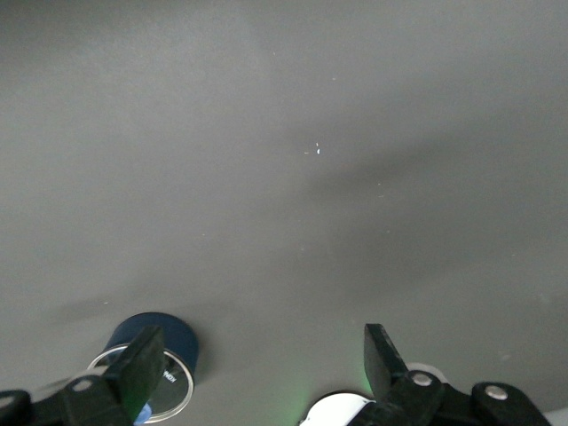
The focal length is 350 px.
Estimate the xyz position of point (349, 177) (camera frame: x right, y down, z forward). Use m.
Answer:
(0.098, -0.061, 0.540)

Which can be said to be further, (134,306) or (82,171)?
(134,306)

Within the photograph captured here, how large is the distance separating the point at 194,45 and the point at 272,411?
70.6cm

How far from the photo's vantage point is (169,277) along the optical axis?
1.930 ft

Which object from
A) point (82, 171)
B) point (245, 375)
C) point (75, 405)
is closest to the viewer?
point (75, 405)

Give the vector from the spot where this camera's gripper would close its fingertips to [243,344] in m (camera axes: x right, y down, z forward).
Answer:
(-0.072, 0.182, 0.491)

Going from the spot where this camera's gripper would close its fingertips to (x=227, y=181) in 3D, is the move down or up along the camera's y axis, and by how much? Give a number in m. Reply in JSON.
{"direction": "up", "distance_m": 0.117}

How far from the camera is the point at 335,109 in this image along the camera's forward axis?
1.635ft

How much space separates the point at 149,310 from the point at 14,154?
319 mm

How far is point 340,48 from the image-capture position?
1.534 ft

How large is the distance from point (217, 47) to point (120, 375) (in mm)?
445

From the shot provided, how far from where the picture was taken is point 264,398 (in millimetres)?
714

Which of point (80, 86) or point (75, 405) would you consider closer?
point (75, 405)

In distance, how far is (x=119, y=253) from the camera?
1.854ft

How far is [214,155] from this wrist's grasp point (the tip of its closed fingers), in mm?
394

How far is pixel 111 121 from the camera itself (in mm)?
485

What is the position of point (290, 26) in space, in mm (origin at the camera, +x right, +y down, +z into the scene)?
(5, -253, 453)

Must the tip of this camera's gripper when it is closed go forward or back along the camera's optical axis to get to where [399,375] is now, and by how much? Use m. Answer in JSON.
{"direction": "back", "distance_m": 0.052}

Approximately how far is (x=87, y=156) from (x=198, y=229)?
19.4 cm

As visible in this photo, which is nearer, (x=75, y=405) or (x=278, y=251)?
(x=75, y=405)

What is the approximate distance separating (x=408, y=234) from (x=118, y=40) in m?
0.521

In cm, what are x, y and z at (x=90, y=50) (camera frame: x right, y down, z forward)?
(-26.0, -22.0, 45.0)

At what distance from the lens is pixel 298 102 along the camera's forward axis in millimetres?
491

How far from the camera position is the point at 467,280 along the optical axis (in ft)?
2.065

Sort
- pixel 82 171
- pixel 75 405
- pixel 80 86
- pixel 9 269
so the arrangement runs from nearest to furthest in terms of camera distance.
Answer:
pixel 75 405 → pixel 80 86 → pixel 82 171 → pixel 9 269

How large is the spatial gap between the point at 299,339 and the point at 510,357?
45.0cm

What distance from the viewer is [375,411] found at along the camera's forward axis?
84mm
